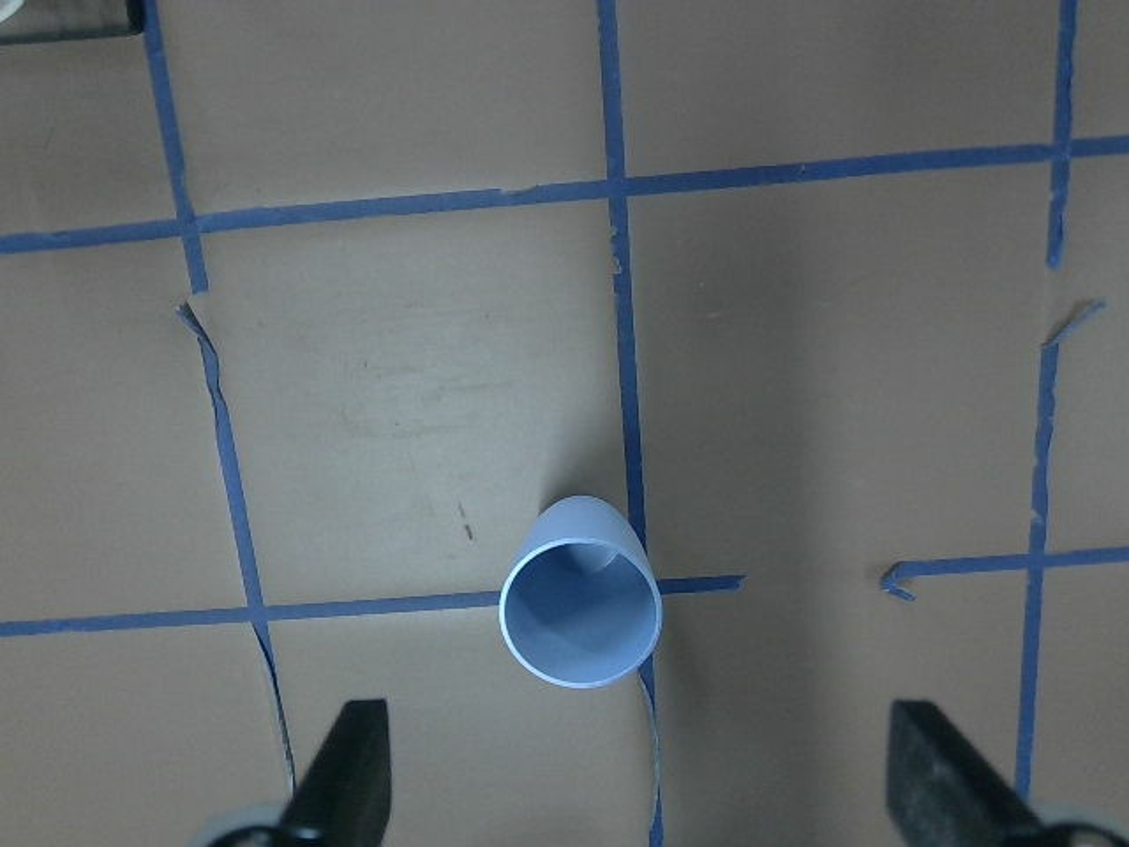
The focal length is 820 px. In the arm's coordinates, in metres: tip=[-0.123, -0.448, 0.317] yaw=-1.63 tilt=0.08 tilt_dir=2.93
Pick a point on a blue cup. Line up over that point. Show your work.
Blue cup: at (583, 600)
Where the gripper would land: (600, 417)
Error right in the picture: about -0.013 m
Error up in the picture: about -0.103 m
Picture right, in the arm's axes = (cos(yaw), sin(yaw)) = (cos(-1.63), sin(-1.63)) = (-0.059, -0.998)
Picture up, in the arm's axes = (-sin(yaw), cos(yaw)) = (0.998, -0.059)
Move = error right * picture right + error up * picture up = -0.013 * (-0.059, -0.998) + (-0.103) * (0.998, -0.059) = (-0.102, 0.019) m
Goal = tip + move = (-0.123, -0.448) + (-0.102, 0.019) = (-0.225, -0.429) m
Distance to move = sqrt((-0.102)^2 + 0.019^2) = 0.104 m
Lined up before the move (within 0.02 m)? 0.104 >= 0.02, so no
